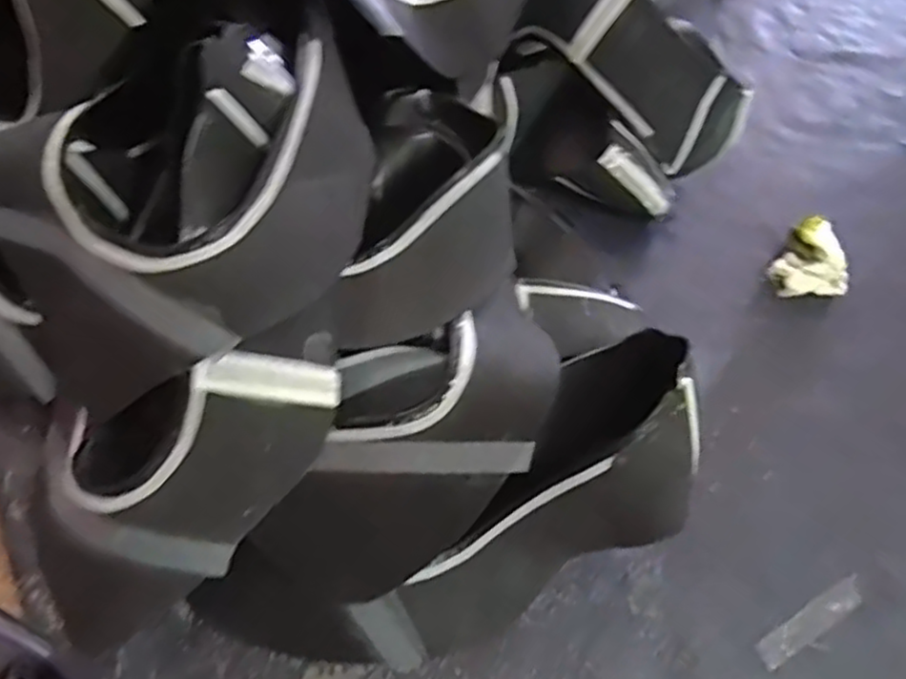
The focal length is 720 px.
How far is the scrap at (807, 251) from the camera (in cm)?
49.8
